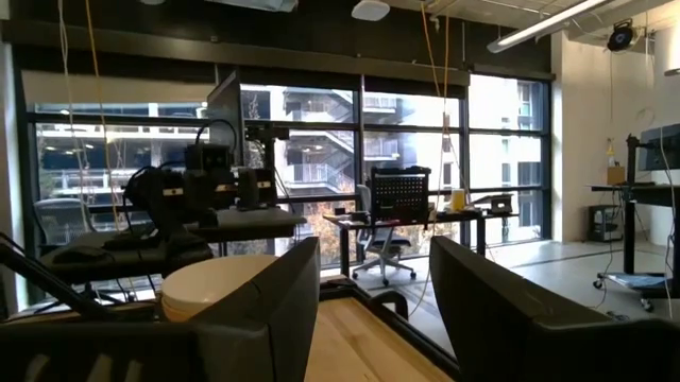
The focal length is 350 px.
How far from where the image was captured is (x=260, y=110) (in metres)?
4.015

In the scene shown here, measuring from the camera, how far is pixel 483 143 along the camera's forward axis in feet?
16.505

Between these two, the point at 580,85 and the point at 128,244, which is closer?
the point at 128,244

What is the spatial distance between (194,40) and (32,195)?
204.7 centimetres

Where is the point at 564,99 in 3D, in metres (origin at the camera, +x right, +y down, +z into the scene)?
(3.282, -1.385, 5.139)

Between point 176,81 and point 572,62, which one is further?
point 572,62

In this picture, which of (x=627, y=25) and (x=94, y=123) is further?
(x=627, y=25)

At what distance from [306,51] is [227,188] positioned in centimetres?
375.6

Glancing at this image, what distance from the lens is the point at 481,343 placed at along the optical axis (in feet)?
0.243

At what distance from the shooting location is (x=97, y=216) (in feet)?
10.460

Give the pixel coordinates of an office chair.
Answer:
(374,229)

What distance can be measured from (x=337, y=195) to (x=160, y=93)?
2209 millimetres

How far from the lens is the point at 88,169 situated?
10.461ft

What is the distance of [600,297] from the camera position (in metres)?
3.247

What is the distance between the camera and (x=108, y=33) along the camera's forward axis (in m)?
3.241

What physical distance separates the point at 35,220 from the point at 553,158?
6.371 meters

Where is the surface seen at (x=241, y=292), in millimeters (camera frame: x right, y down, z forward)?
(-21, 21, 70)

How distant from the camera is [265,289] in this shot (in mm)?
71
